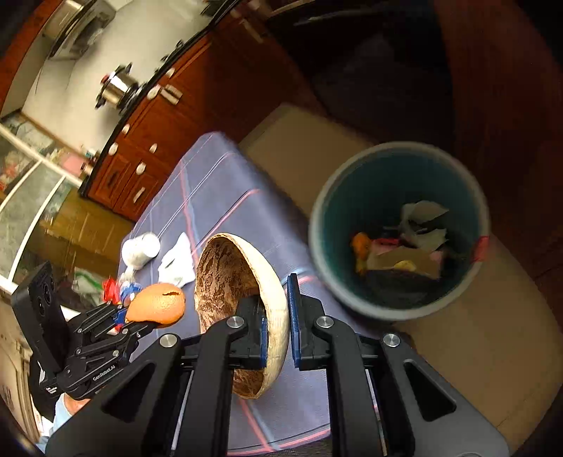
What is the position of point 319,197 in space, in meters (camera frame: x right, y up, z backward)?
(0.057, 0.043, -0.301)

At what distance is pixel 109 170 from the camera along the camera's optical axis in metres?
0.98

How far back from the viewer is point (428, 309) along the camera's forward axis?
0.17 metres

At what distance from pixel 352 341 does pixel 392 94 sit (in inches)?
20.99

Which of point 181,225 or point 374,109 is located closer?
point 181,225

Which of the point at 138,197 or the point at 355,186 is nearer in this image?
the point at 355,186

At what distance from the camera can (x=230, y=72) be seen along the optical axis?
951 millimetres

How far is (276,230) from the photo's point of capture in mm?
259

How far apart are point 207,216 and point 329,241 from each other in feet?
0.69

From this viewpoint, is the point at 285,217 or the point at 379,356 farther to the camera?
the point at 285,217

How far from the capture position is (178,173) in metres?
0.56

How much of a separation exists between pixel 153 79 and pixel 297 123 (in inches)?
32.83

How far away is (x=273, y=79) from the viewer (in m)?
0.94

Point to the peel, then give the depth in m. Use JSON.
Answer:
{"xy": [158, 304], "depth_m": 0.160}

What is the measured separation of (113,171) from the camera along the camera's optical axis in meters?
1.01

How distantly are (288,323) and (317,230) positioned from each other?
0.648 feet

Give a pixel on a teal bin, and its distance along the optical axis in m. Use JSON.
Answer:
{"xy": [398, 197], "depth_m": 0.335}

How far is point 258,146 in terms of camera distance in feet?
3.96

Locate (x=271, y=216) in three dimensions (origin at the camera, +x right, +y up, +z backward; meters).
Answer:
(-0.009, 0.015, -0.277)
